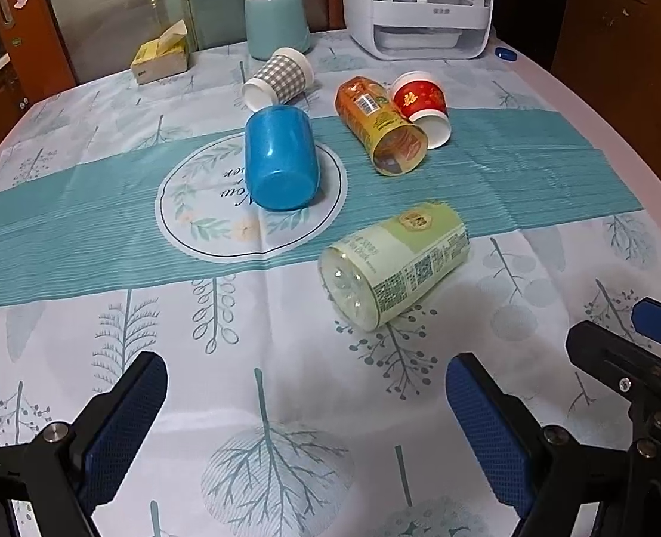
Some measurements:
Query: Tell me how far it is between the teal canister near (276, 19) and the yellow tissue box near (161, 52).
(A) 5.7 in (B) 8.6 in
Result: B
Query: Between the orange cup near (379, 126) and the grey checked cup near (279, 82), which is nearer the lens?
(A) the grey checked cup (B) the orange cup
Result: B
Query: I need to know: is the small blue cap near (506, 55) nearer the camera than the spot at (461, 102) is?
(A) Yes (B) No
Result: B
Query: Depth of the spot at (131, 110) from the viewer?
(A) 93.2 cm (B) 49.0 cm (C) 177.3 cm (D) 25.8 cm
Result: B
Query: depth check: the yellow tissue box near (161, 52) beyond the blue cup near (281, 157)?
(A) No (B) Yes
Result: B
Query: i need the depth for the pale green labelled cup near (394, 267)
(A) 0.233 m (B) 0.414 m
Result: A
